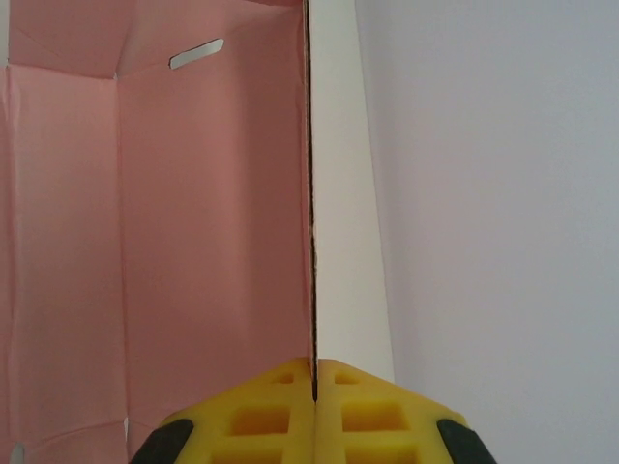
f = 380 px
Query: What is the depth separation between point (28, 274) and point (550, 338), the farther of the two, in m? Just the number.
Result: 0.320
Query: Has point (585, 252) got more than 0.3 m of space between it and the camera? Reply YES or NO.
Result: YES.
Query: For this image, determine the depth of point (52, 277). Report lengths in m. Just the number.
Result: 0.161
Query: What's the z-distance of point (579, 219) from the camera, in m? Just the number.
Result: 0.439
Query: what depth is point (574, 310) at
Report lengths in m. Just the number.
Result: 0.457
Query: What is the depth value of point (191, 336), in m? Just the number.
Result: 0.164
